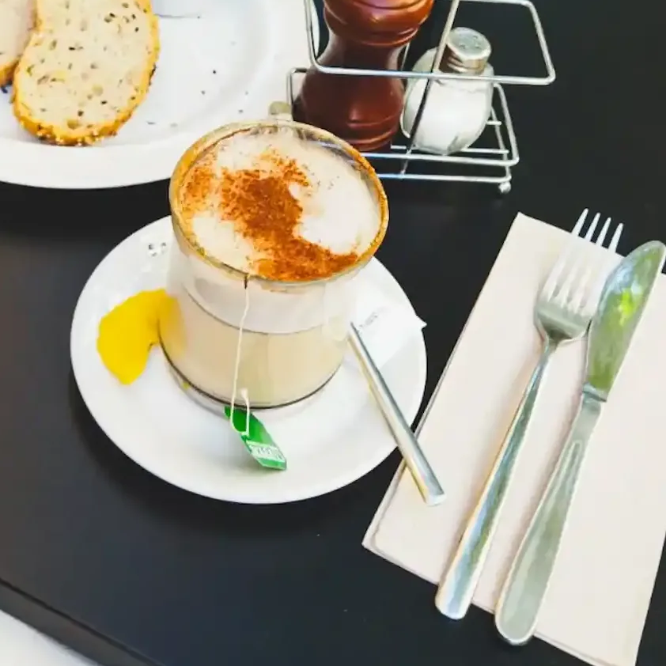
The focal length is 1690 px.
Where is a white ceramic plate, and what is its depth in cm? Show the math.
Pixel: (206, 434)
Endpoints: (73, 368), (412, 417)
Span in the image = √((412 - 73)² + (417 - 368)²) = 343 px
Physical span ≈ 13.5 cm
Depth = focal length · physical span / span in the image = 1690 · 13.5 / 343 = 66.5 cm
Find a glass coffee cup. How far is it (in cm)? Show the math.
Pixel: (268, 259)
Endpoints: (236, 402), (295, 122)
Span in the image = √((295 - 236)² + (402 - 122)²) = 286 px
Physical span ≈ 11.0 cm
Depth = focal length · physical span / span in the image = 1690 · 11.0 / 286 = 65.0 cm
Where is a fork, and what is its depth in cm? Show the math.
Pixel: (553, 331)
Endpoints: (446, 614), (597, 213)
Span in the image = √((597 - 446)² + (614 - 213)²) = 428 px
Physical span ≈ 17.7 cm
Depth = focal length · physical span / span in the image = 1690 · 17.7 / 428 = 69.9 cm
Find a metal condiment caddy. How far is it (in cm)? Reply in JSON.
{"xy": [499, 126], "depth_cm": 81.8}
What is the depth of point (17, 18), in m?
0.837
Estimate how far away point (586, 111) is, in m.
0.851
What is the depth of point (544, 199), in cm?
79.6
